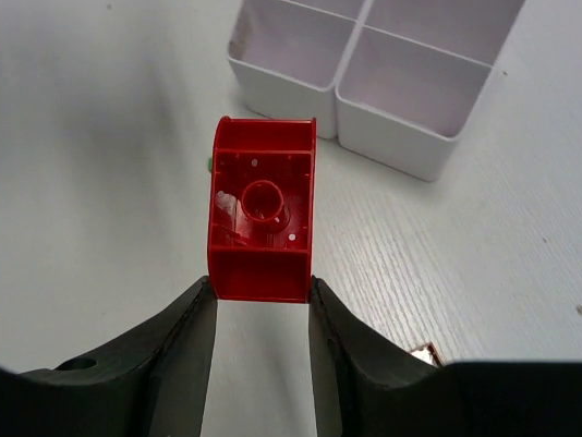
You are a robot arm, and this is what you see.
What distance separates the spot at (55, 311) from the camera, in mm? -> 355
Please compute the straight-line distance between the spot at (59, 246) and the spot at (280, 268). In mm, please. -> 316
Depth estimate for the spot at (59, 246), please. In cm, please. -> 37.6
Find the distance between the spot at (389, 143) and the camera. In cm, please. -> 33.0
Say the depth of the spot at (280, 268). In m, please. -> 0.135
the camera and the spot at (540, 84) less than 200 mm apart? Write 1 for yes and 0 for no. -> 0
